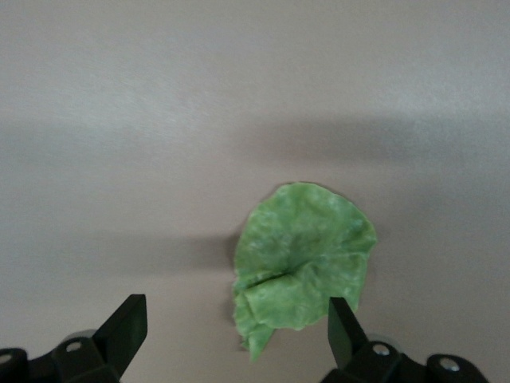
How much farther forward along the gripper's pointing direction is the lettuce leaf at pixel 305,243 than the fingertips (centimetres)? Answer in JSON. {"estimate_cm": 7.7}
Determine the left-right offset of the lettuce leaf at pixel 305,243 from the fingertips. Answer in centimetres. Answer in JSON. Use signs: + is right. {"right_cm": 4.7}
